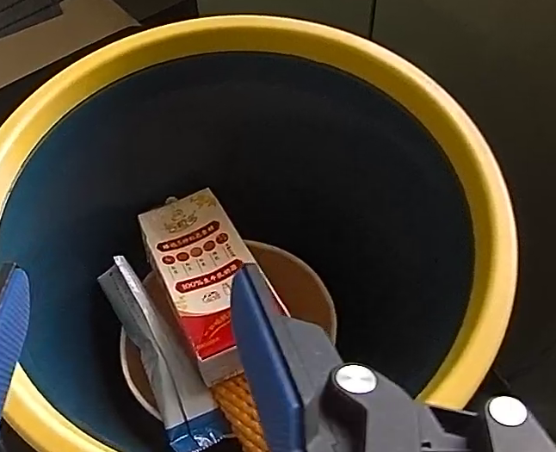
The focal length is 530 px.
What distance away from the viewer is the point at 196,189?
12.95 inches

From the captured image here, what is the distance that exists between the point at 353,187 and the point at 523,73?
0.281m

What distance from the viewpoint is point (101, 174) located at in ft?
0.918

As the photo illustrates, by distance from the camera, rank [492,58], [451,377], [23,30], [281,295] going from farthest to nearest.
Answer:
[23,30], [492,58], [281,295], [451,377]

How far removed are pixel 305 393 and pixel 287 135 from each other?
8.88 inches

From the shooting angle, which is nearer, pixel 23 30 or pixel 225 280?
pixel 225 280

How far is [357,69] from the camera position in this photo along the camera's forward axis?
257mm

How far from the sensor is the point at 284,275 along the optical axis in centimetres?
34.4

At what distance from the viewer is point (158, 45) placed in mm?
255

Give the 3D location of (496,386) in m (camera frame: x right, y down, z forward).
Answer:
(0.363, 0.261, 0.774)

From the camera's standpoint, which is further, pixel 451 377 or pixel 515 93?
pixel 515 93

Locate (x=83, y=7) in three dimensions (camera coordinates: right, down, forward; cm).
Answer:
(-54.0, -62.8, 134.5)

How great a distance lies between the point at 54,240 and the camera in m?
0.261

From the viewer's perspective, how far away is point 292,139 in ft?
0.978

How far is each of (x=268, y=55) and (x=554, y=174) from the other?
0.371 metres

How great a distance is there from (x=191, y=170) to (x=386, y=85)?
0.131m

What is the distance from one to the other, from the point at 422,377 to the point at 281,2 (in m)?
0.626

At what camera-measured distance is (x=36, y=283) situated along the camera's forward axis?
0.797 feet

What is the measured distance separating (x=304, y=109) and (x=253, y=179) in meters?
0.061

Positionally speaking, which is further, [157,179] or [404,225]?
[157,179]

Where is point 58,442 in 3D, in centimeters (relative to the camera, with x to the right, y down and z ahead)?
(-6.5, 7.2, 14.9)

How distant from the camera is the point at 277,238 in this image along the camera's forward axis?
34.9cm

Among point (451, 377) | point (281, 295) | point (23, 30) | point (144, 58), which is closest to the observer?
point (451, 377)
